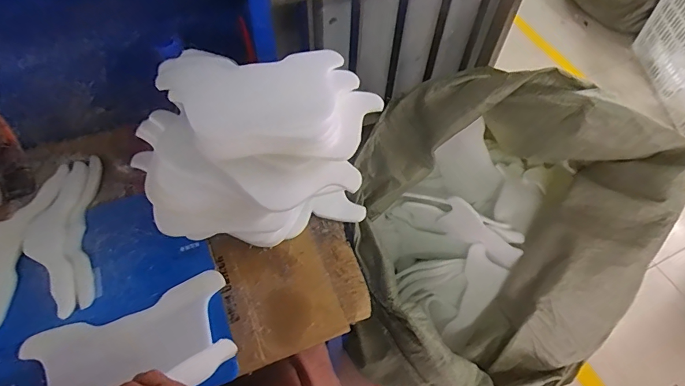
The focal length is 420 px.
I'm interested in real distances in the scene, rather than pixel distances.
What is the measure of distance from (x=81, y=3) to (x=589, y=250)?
82.0cm

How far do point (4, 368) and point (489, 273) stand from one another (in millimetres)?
805

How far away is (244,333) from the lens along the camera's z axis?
0.558 metres

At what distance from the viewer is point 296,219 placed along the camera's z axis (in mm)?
625

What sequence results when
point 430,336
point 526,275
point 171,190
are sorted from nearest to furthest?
point 171,190, point 430,336, point 526,275

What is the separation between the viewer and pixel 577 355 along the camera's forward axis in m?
0.718

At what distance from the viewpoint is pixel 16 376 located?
0.525 metres

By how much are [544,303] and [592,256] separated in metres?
0.113

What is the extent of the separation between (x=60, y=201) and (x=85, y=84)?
18.7 cm

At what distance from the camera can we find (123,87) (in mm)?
680

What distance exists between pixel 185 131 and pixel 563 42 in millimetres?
1787

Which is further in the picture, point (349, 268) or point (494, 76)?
point (494, 76)

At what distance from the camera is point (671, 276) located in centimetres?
130.5

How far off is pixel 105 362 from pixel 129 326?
0.050m

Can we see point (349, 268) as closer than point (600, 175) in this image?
Yes

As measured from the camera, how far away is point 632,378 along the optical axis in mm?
1190

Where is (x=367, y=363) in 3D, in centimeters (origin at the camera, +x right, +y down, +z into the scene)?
(4.5, 31.0, 76.3)

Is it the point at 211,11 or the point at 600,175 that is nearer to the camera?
the point at 211,11

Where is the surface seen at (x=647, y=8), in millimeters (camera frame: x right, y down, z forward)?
(1264, -764, 1733)

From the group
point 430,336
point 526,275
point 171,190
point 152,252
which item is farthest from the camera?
point 526,275

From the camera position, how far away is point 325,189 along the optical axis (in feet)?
1.902

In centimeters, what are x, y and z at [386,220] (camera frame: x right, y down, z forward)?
(10.4, 6.6, 100.0)

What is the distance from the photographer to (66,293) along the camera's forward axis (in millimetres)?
575
